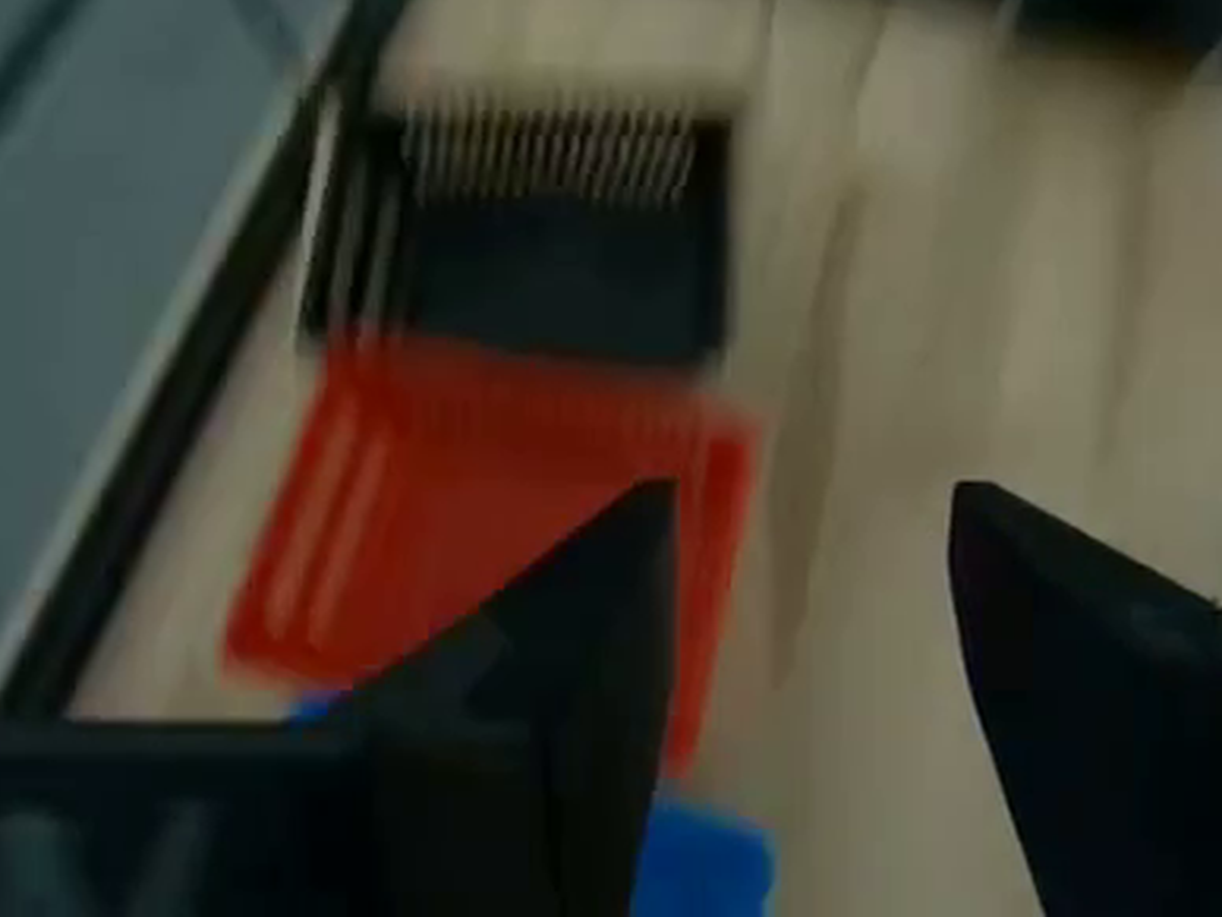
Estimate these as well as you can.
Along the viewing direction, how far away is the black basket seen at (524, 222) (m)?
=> I'd say 0.445 m.
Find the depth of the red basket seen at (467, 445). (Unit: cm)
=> Its depth is about 39.3 cm.
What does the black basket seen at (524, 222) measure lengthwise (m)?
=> 0.176 m.
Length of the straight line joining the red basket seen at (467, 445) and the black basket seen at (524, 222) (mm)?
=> I get 107 mm.
